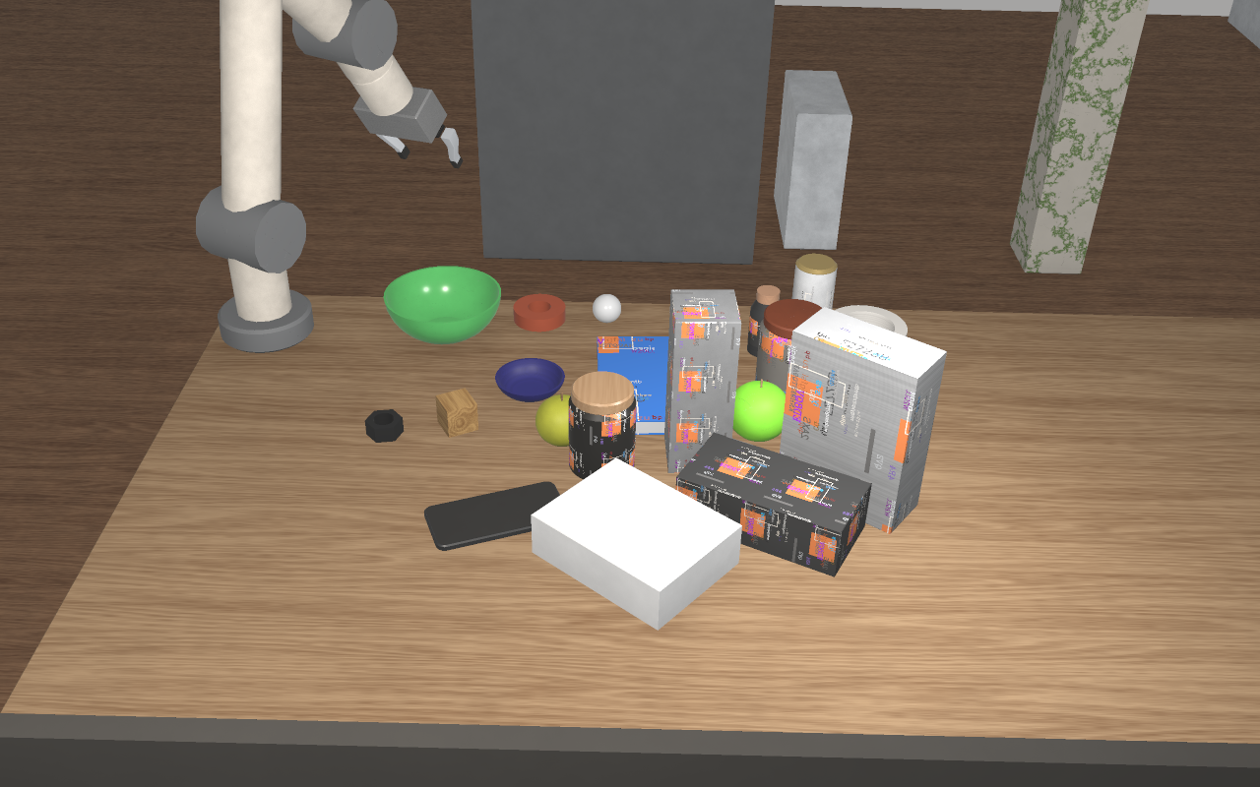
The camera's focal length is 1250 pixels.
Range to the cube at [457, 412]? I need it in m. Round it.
1.5 metres.
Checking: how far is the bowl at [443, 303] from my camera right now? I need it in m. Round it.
1.7 metres.
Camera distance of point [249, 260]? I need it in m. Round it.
1.6 metres.
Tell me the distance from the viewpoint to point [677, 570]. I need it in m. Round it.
1.2 metres.
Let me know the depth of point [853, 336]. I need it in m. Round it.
1.3 metres.
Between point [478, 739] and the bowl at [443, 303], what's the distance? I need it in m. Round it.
1.0 metres.
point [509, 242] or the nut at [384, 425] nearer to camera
The nut at [384, 425].
